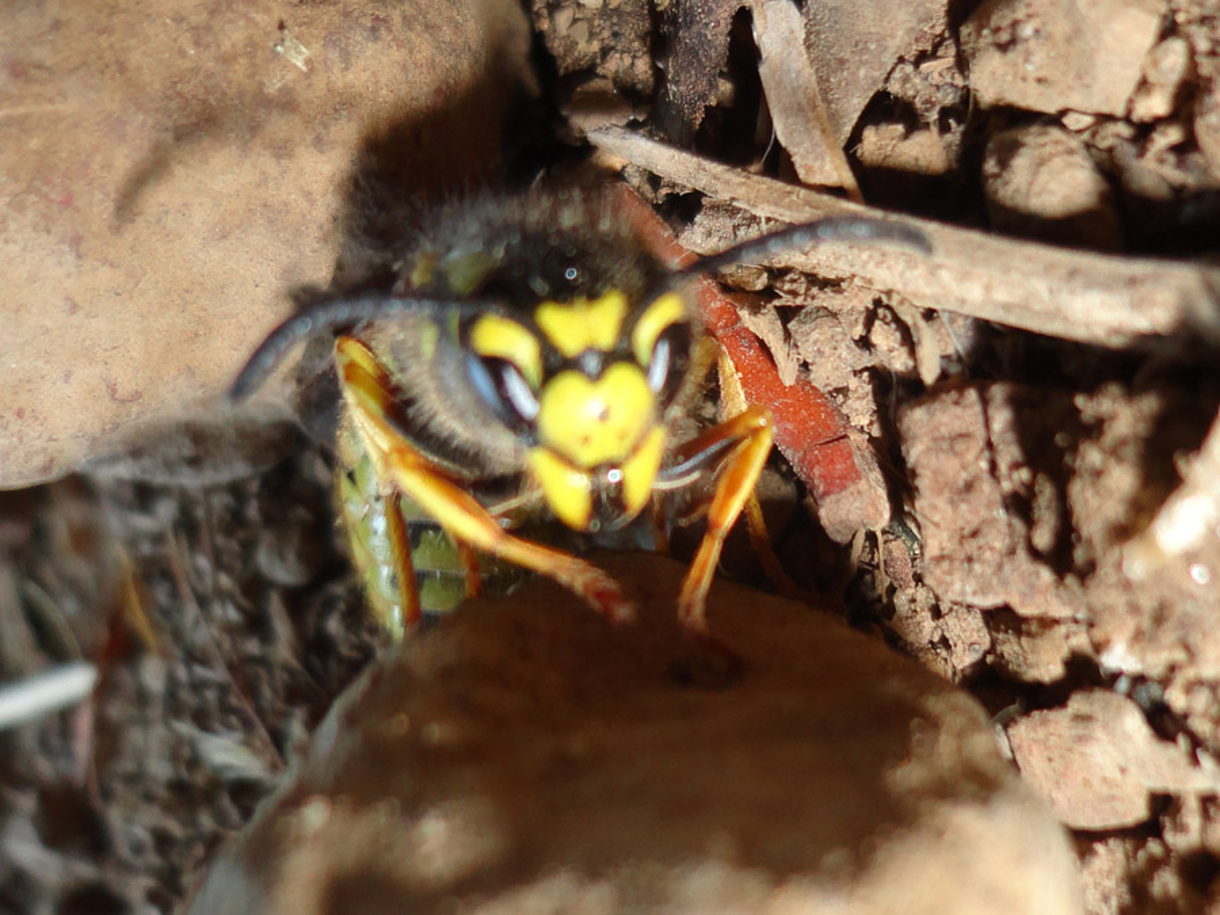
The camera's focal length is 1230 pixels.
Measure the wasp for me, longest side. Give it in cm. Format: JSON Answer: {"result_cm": 1.5}
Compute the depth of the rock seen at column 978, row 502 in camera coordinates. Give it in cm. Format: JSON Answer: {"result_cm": 2.9}
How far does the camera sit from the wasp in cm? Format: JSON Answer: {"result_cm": 2.8}
